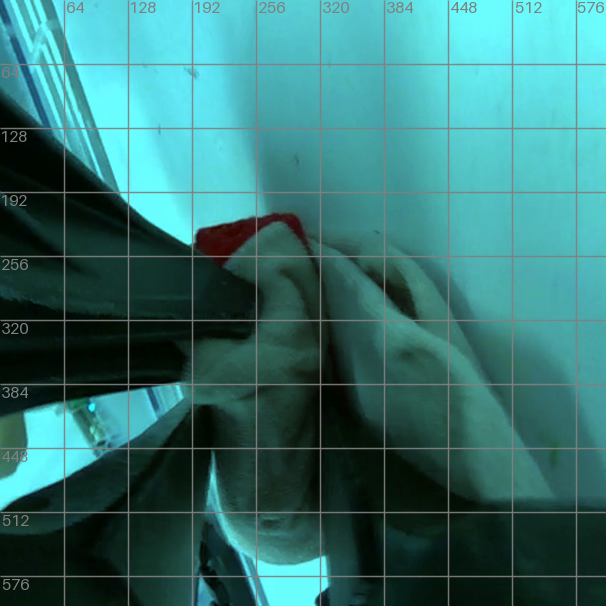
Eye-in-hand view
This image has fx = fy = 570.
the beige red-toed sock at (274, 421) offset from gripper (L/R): right by 0.3cm
